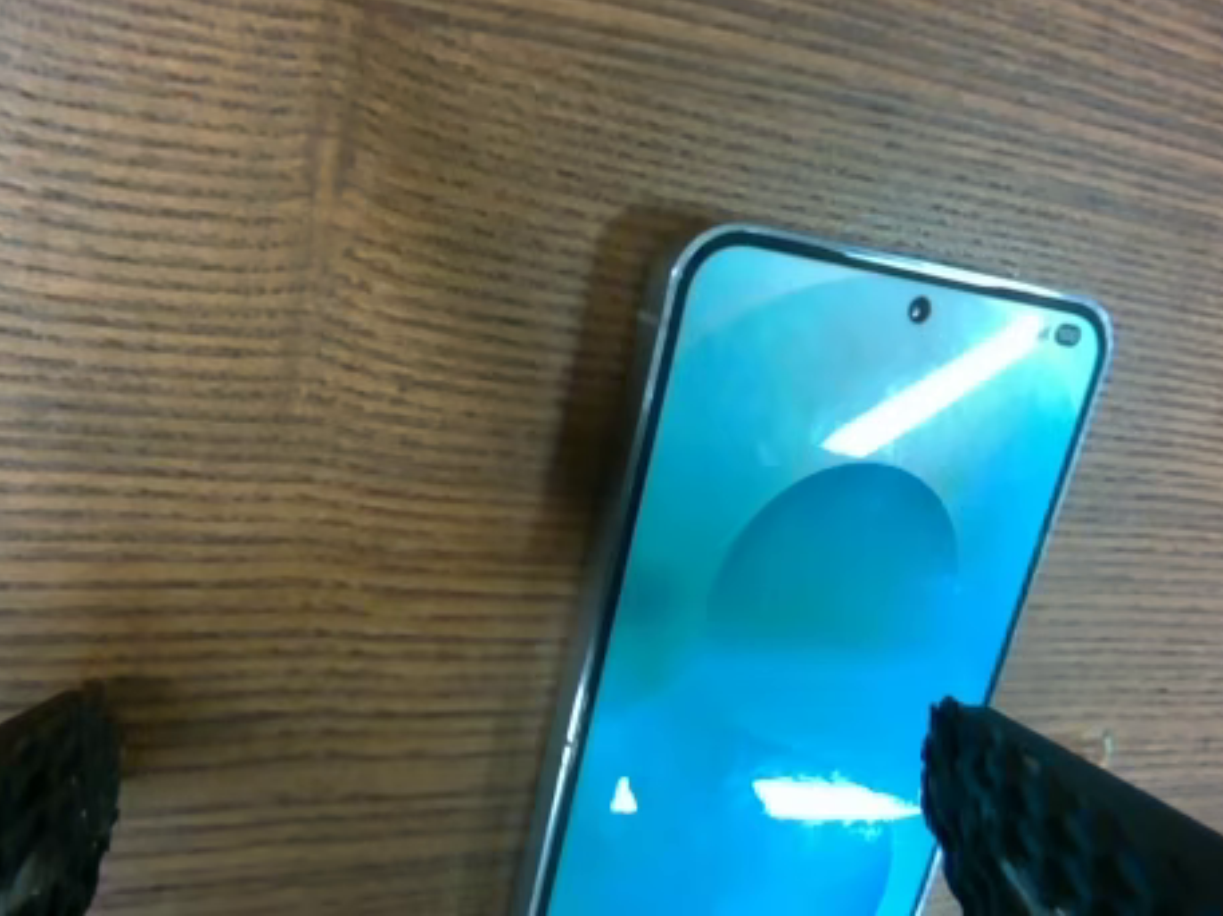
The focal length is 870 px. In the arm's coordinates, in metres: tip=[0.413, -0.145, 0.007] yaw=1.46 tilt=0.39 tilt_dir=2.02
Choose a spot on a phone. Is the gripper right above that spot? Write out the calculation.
Phone: pixel (871, 381)
Where the gripper would land: (482, 663)
Gap right in the image ~ 0.048 m
Gap up in the image ~ 0.036 m
Image right, in the arm's axes = (cos(yaw), sin(yaw)) = (cos(1.46), sin(1.46)) = (0.111, 0.994)
Image up, in the arm's axes = (-sin(yaw), cos(yaw)) = (-0.994, 0.111)
Move = gap right * image right + gap up * image up = 0.048 * (0.111, 0.994) + 0.036 * (-0.994, 0.111) = (-0.030, 0.052) m
Target = tip + move = (0.413, -0.145) + (-0.030, 0.052) = (0.383, -0.093) m
Length of the move = sqrt((-0.030)**2 + 0.052**2) = 0.060 m
Lined up (within 0.02 m)? 0.060 >= 0.02, so no
